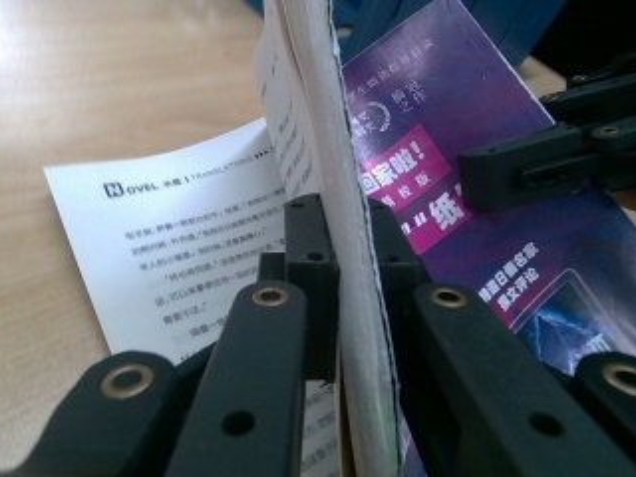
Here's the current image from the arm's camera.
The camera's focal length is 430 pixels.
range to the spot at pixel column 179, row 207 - 16.9 cm
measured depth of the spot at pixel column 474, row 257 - 17.2 cm
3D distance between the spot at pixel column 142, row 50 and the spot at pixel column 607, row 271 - 24.8 cm
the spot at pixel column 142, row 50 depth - 23.5 cm
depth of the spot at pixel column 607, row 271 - 16.7 cm
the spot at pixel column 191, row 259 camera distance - 15.6 cm
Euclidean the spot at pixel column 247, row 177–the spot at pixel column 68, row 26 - 14.1 cm
